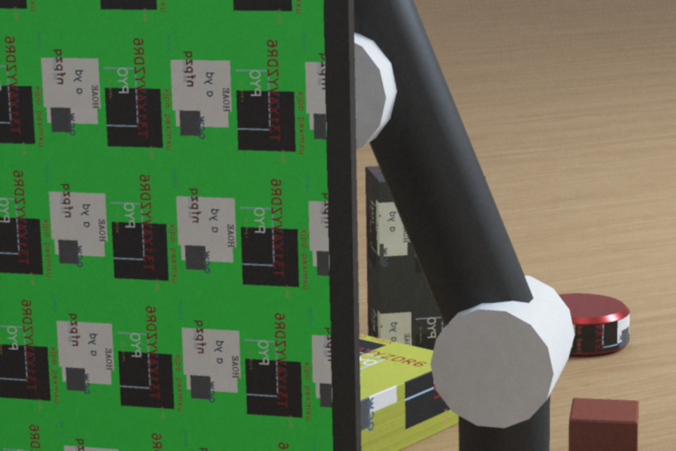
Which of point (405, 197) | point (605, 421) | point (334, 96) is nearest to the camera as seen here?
point (334, 96)

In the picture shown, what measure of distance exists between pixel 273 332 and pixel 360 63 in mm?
300

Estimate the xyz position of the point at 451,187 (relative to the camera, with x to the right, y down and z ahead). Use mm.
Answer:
(62, -21, 950)

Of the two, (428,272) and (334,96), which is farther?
(428,272)

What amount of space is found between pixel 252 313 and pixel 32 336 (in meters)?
0.091

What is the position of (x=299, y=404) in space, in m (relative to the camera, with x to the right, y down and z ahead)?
(-0.014, 0.067, 0.655)

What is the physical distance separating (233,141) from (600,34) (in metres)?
2.992

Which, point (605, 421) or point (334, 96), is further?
point (605, 421)

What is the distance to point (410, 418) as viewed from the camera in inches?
50.38

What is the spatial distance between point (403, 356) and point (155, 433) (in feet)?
2.189

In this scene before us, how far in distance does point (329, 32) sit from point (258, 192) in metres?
0.065

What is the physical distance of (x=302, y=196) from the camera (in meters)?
0.636

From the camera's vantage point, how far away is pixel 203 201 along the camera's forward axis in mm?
646

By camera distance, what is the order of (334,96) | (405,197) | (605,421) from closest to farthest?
1. (334,96)
2. (405,197)
3. (605,421)

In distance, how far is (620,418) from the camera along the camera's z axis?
3.926ft

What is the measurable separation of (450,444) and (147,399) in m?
0.643

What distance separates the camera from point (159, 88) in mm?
640

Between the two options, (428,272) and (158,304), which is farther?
(428,272)

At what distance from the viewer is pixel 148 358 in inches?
26.23

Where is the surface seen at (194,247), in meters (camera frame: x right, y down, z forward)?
(-0.053, 0.008, 0.651)

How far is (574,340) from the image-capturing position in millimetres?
1476

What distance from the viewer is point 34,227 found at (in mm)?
665

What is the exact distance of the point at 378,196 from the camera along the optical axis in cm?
142.8
